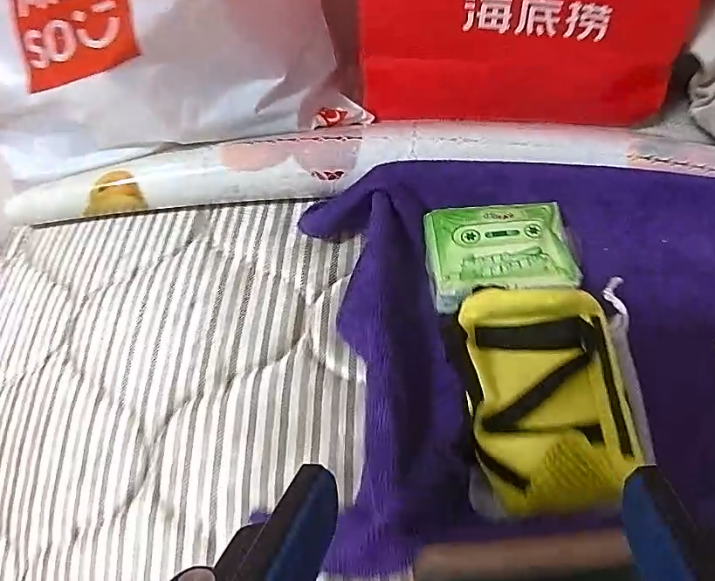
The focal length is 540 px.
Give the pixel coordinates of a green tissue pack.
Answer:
[501, 251]

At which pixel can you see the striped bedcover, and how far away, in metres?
[139,342], 0.282 metres

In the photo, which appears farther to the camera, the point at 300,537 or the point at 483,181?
the point at 483,181

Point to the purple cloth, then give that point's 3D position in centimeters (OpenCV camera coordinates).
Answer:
(663, 271), at (17.6, -1.4, 27.6)

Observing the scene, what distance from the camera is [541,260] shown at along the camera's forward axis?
251mm

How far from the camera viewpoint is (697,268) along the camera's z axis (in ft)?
0.903

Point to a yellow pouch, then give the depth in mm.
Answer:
[546, 404], 208 mm

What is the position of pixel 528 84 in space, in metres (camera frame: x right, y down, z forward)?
(0.111, -0.144, 0.337)

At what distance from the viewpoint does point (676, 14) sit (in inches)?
10.95

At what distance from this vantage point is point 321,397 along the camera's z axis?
25.5 cm

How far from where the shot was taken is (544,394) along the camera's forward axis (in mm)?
211

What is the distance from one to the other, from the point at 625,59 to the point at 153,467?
0.378 meters

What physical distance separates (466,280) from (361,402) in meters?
0.076

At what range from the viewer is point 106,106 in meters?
0.280

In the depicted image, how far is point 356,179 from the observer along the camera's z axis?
0.304 metres

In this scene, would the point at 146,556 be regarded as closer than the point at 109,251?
Yes

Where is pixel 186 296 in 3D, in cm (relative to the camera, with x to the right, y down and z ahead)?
(-9.8, 0.2, 29.6)

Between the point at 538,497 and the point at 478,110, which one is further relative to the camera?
the point at 478,110

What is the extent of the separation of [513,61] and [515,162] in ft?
0.287

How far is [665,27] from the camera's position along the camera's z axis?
0.942 feet
